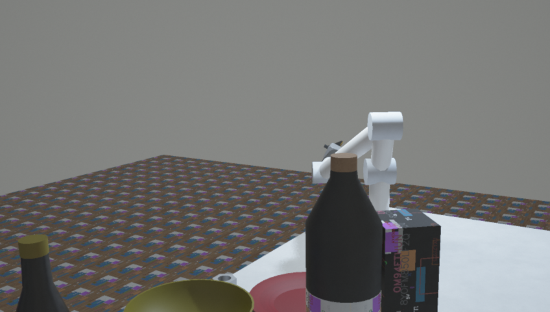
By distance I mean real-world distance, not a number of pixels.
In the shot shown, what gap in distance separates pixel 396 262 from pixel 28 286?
419 millimetres

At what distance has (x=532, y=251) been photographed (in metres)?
1.16

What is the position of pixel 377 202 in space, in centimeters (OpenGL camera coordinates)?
(21.7, -9.8, -117.7)

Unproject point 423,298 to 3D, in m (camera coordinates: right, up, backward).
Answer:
(0.182, -0.174, -0.681)

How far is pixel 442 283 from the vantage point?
39.98 inches

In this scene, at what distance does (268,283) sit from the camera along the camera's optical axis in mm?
995

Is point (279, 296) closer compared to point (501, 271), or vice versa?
point (279, 296)

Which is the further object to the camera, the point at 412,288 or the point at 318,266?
the point at 412,288

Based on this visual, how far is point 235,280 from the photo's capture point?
3.286 ft

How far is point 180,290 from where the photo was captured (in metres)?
0.92

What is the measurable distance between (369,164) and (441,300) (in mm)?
324

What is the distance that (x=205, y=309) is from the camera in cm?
90.2

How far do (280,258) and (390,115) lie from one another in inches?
14.44

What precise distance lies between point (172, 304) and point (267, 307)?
155 mm

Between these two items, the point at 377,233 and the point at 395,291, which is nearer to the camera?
the point at 377,233

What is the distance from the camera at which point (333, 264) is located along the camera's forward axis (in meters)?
0.60

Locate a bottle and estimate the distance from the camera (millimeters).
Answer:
(343, 244), 596 millimeters

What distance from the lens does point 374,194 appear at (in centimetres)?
117.7
